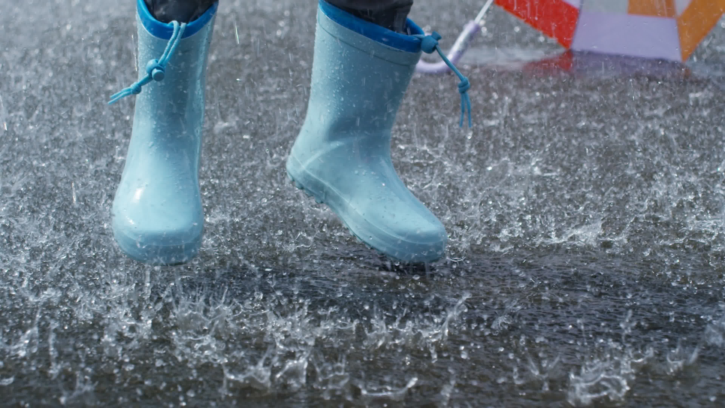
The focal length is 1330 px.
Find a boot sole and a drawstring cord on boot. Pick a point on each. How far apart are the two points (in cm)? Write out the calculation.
Boot sole: at (360, 229), depth ≈ 128.7 cm
Drawstring cord on boot: at (464, 80), depth ≈ 131.5 cm
Difference across the image ≈ 17.8 cm
Depth difference = 131.5 - 128.7 = 2.8 cm
Straight-line distance = sqrt(difference across the image^2 + depth difference^2) = sqrt(17.8^2 + 2.8^2) = 18.0 cm
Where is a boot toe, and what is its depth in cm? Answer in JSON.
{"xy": [159, 236], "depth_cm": 121.3}
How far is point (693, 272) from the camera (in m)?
1.290
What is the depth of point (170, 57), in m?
1.241
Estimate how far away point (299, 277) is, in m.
1.266
